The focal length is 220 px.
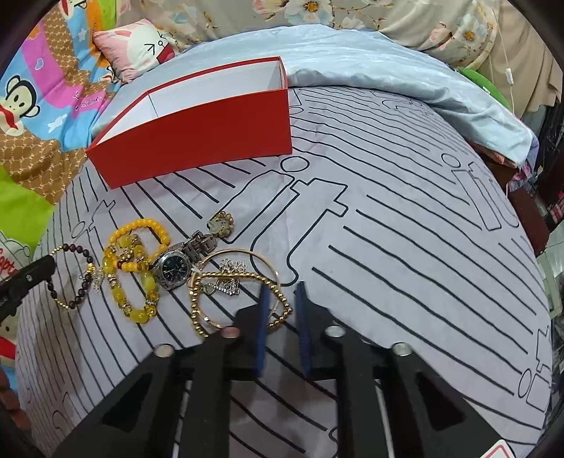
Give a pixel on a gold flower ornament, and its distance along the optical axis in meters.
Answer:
[221,223], 0.154 meters

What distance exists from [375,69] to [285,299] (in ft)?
1.416

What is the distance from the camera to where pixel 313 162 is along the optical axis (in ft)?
0.615

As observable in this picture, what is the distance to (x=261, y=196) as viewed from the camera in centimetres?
17.1

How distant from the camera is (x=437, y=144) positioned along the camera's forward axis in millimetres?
197

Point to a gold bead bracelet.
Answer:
(279, 310)

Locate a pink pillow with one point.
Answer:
[138,49]

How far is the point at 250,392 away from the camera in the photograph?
0.098m

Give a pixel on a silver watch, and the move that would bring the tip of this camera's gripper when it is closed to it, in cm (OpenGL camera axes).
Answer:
(175, 268), offset (-7.4, 1.5, -0.5)

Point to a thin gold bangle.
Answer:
(243, 252)

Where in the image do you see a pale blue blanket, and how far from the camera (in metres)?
(370, 67), 0.301 metres

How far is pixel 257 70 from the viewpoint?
0.258m

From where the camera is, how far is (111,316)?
0.125 meters

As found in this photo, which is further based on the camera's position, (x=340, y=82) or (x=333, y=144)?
(x=340, y=82)

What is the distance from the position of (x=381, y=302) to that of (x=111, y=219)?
256 millimetres

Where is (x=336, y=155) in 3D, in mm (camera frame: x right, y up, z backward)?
(50, 76, -191)

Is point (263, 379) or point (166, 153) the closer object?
point (263, 379)

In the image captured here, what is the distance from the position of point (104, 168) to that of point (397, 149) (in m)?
0.326

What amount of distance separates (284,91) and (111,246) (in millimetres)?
195

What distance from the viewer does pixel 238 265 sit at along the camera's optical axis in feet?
0.465

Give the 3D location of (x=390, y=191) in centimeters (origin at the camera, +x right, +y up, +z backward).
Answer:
(8.8, 3.8, -16.2)

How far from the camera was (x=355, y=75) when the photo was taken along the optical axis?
0.277 m

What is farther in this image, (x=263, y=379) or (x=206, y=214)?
(x=206, y=214)
